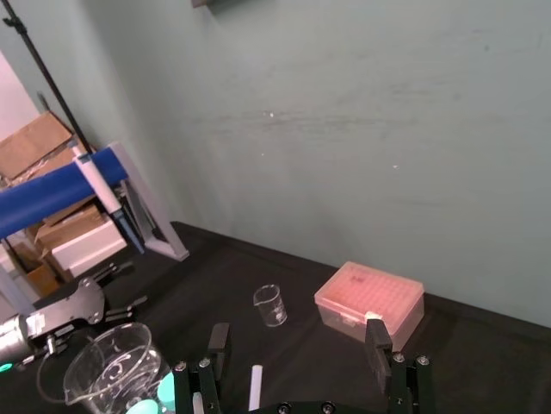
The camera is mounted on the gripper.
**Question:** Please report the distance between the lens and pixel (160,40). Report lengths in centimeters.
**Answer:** 102

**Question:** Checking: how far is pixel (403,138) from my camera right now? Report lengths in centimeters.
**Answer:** 68

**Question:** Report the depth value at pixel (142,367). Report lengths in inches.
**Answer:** 14

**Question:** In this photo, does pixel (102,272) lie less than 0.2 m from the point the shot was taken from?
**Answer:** nope

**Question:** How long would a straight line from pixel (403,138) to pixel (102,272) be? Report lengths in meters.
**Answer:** 0.60

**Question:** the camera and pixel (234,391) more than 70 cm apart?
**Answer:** nope

